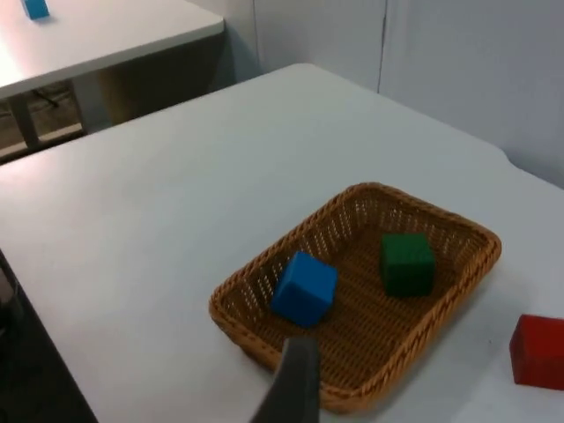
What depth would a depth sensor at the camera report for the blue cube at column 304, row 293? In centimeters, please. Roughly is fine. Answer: 54
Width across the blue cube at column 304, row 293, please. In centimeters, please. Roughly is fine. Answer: 6
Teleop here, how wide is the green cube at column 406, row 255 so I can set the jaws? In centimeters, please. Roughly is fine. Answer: 6
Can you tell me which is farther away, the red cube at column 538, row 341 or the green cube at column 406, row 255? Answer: green cube
